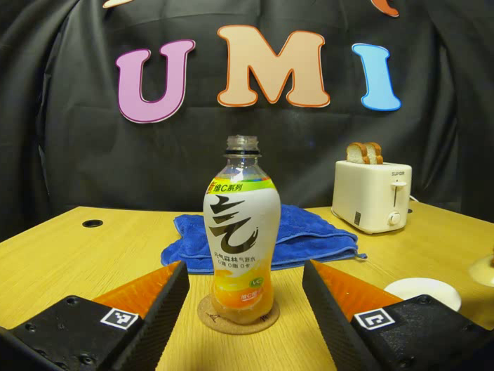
Q1. Would an on-camera flash light the bottle @ (240, 209) more strongly than the toaster?
A1. yes

Q2. Between the claim that the bottle @ (240, 209) is further left than the toaster and the claim that the toaster is further left than the bottle @ (240, 209), which is mistaken, the second claim or the first claim?
A2. the second claim

Q3. Facing the lens head-on, would the toaster be off to your right or left?
A3. left

